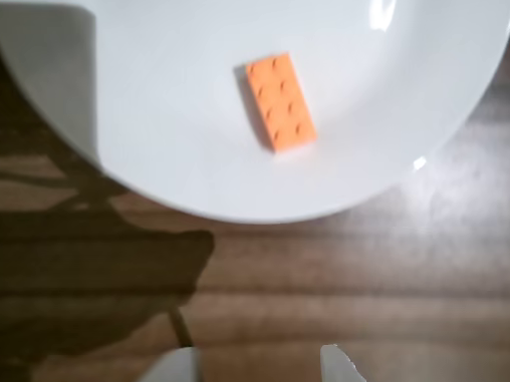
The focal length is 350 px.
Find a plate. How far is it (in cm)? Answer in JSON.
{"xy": [129, 59], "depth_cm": 12.1}
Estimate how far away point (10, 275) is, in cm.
14.1
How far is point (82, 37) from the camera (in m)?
0.117
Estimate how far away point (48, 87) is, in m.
0.113
